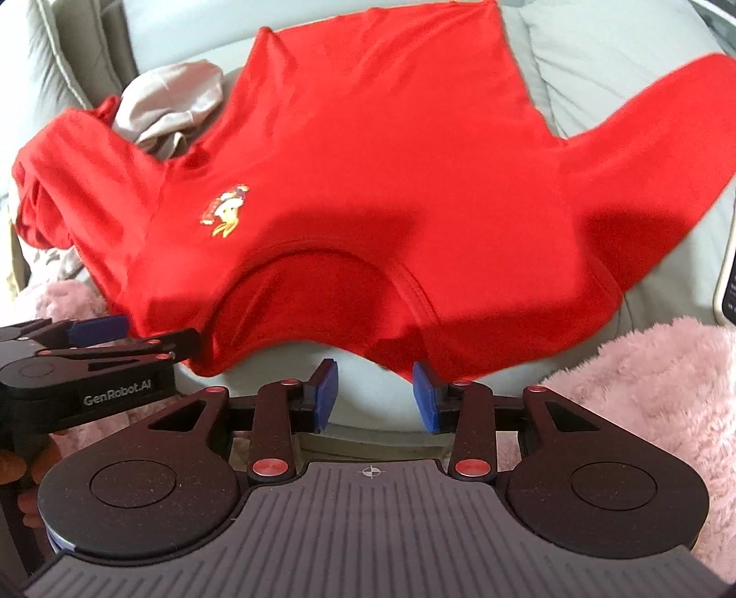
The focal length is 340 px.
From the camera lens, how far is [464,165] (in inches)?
9.96

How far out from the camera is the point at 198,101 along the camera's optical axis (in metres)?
0.35

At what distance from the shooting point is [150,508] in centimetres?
3.9

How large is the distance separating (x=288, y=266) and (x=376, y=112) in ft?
0.63

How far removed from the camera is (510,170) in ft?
0.80

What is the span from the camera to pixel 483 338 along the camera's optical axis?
0.641 feet

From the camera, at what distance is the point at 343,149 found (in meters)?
0.29

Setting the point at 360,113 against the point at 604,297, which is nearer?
the point at 604,297

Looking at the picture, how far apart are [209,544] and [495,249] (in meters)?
0.21

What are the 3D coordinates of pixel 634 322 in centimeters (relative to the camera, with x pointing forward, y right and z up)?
(20.0, 19.0, -2.0)

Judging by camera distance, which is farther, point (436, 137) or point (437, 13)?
point (437, 13)

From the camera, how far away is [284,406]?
0.08m

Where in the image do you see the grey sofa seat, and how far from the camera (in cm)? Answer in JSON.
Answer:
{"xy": [368, 405], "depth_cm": 21.0}

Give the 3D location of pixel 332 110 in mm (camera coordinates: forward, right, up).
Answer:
(320, -47, 195)

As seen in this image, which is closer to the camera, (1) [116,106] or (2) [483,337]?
(2) [483,337]

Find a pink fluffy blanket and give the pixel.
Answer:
(644, 377)

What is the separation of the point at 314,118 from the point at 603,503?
371mm

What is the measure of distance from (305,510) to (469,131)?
1.000ft

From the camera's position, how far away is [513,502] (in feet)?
0.15

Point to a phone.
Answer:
(727,295)
